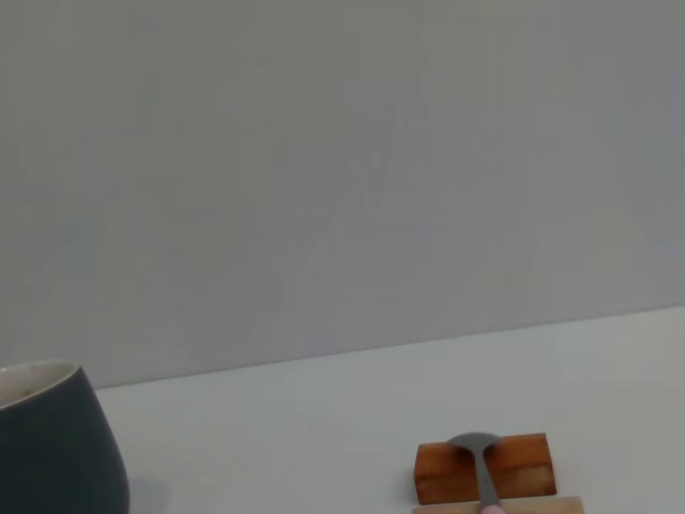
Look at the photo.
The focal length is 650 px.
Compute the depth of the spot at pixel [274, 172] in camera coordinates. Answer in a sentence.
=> From the lens, the spot at pixel [274, 172] is about 51.7 cm away.
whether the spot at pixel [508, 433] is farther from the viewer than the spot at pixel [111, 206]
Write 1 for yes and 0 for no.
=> 0
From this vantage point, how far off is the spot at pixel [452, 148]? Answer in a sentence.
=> From the lens, the spot at pixel [452, 148] is about 50.2 cm away.
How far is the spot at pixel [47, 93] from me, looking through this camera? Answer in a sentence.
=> The distance between the lens and the spot at pixel [47, 93] is 51.8 cm.
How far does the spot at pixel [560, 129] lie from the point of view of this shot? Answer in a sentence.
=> The distance between the camera and the spot at pixel [560, 129] comes out to 49.3 cm.
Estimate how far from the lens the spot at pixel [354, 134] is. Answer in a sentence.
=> From the look of it, the spot at pixel [354, 134] is 50.5 cm from the camera.
